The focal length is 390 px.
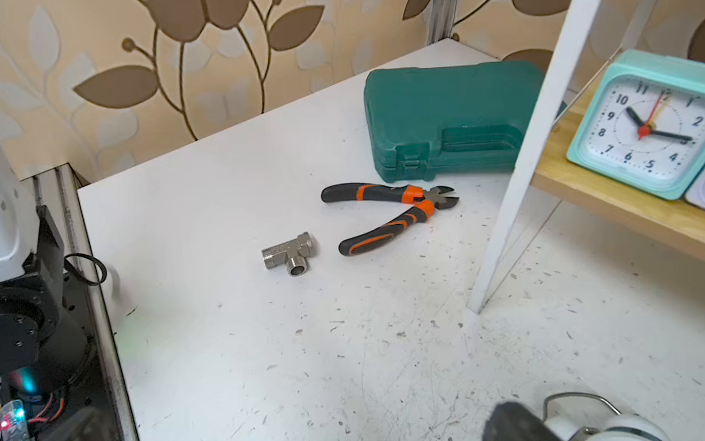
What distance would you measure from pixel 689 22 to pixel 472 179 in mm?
325

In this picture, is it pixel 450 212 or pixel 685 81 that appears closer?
pixel 685 81

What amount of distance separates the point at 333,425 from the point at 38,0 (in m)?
0.53

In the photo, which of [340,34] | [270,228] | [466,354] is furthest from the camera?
[340,34]

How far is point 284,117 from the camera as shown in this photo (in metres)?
0.60

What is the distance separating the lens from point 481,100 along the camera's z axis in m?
0.53

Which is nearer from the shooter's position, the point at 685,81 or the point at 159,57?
the point at 685,81

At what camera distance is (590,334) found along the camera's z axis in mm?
376

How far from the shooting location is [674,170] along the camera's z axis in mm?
240

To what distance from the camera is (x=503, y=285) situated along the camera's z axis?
40.6 cm

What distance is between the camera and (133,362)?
33.1 centimetres

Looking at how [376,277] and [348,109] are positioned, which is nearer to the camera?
[376,277]

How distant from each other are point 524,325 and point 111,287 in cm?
41.2

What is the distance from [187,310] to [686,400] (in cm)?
42.1

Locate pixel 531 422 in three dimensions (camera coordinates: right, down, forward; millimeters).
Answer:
(36, 40, 89)

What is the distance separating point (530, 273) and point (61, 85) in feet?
1.96

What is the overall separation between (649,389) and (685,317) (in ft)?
0.28

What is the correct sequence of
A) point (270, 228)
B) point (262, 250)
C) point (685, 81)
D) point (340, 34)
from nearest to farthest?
1. point (685, 81)
2. point (262, 250)
3. point (270, 228)
4. point (340, 34)

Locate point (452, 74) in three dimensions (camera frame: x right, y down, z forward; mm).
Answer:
(136, -194, 575)

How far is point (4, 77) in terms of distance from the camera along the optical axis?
0.41 meters

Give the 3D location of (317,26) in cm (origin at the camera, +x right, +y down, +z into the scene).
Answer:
(-6.4, -31.1, 65.7)

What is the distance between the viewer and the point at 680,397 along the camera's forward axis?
345 millimetres

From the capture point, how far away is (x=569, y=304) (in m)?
0.40
